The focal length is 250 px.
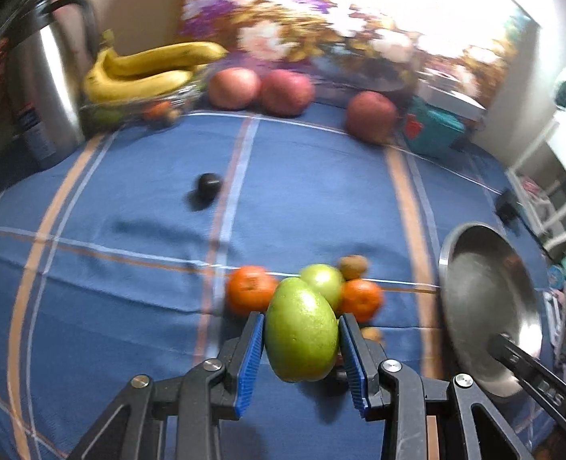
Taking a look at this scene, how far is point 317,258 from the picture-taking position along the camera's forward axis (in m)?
0.224

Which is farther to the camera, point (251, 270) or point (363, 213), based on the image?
point (363, 213)

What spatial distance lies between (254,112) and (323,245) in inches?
8.91

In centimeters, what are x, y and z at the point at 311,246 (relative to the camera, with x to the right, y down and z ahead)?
(2.7, 1.5, 23.0)

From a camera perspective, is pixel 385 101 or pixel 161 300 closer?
pixel 161 300

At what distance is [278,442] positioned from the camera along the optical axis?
13.5cm

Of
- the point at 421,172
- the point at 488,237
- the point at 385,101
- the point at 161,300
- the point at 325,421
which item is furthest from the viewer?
the point at 421,172

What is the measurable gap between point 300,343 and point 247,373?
0.087 ft

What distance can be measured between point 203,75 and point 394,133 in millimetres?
322

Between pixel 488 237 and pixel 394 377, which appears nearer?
pixel 394 377

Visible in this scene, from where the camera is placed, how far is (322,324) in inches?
3.80

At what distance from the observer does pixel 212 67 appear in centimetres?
30.6

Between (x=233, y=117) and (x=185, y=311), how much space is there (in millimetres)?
261

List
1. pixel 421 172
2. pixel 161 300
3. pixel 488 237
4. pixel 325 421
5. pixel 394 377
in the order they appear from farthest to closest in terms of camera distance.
pixel 421 172 → pixel 488 237 → pixel 161 300 → pixel 325 421 → pixel 394 377

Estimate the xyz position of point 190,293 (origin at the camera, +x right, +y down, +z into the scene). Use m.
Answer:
(-0.077, 0.051, 0.189)

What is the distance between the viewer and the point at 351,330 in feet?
0.306

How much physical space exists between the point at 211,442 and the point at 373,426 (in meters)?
0.181

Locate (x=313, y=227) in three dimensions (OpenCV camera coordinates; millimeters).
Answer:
(30, -2, 241)

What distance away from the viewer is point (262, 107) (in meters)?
0.342

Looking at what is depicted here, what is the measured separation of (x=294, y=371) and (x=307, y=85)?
34.7cm

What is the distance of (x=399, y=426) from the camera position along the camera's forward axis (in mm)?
42

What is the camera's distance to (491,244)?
0.851 feet

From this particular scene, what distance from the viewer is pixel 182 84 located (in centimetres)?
26.3
